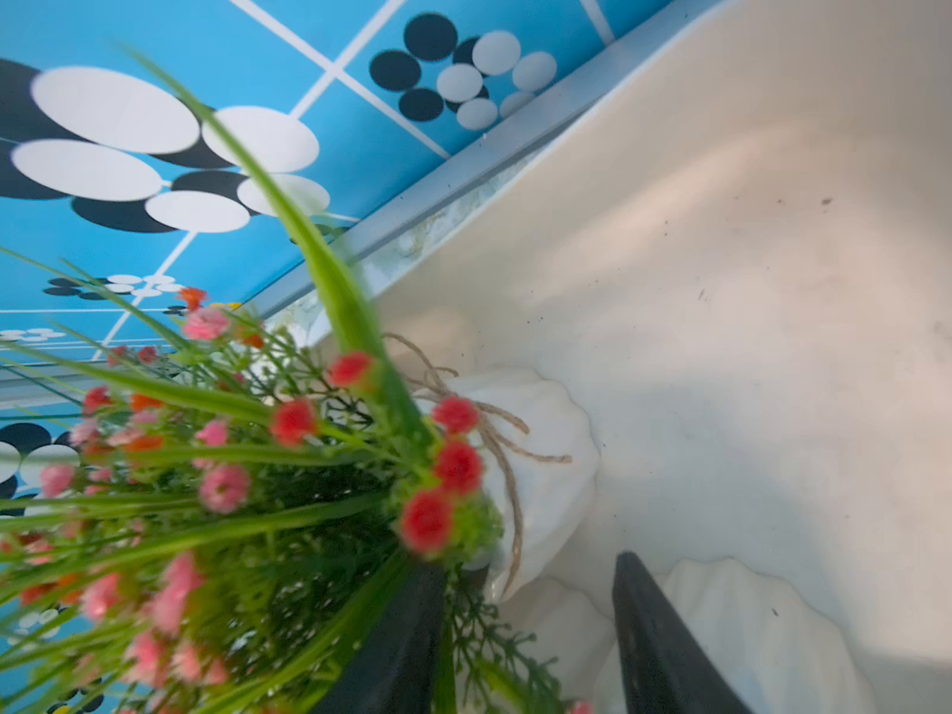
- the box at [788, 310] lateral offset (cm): right by 10
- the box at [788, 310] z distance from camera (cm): 15
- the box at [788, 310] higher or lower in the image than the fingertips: higher
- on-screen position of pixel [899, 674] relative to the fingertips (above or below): below
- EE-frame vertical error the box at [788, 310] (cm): up by 3
